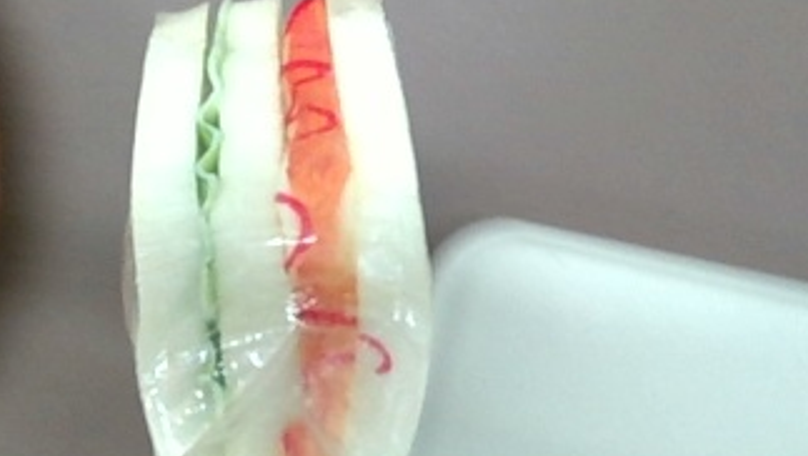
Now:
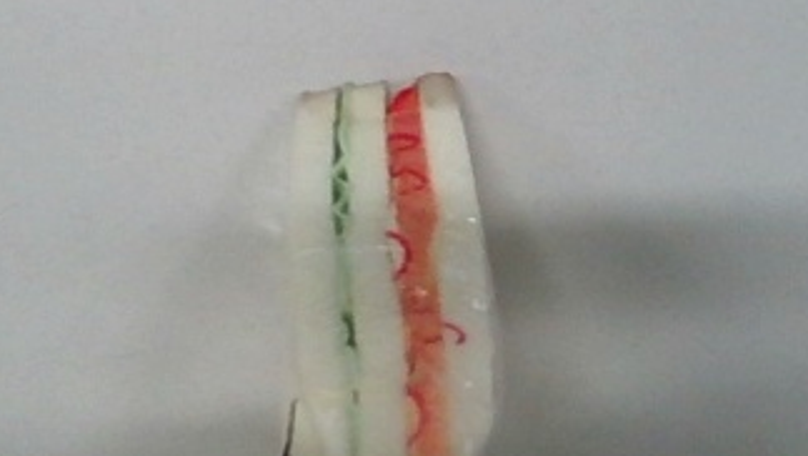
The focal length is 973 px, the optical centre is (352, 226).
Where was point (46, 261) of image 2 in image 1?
out of view
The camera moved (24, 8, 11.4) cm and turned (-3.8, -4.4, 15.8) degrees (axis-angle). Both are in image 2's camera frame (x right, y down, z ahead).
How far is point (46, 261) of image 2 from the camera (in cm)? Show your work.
Match in image 1: out of view, so can't triangulate
Depth by eye ≈ 30.5 cm
